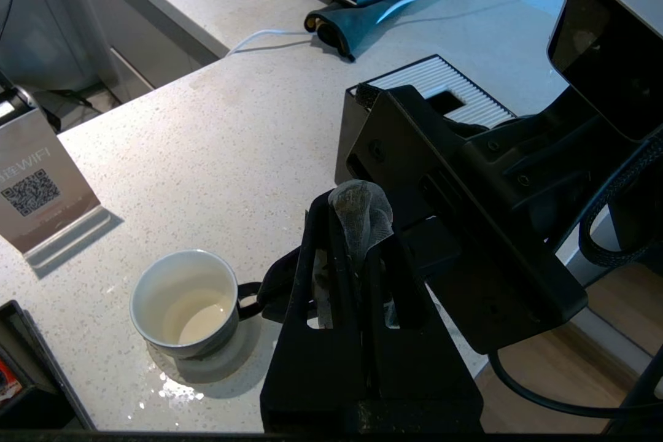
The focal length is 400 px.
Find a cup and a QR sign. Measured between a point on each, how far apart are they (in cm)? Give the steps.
Cup: at (187, 312), depth ≈ 40.0 cm
QR sign: at (34, 191), depth ≈ 41.3 cm
Difference in the image plane ≈ 20.5 cm
Depth difference = 41.3 − 40.0 = 1.3 cm
Straight-line distance = √(difference in the image plane² + depth difference²) = √(20.5² + 1.3²) = 20.5 cm
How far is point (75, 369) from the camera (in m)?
0.394
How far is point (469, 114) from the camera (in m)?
0.401
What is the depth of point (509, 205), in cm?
15.5
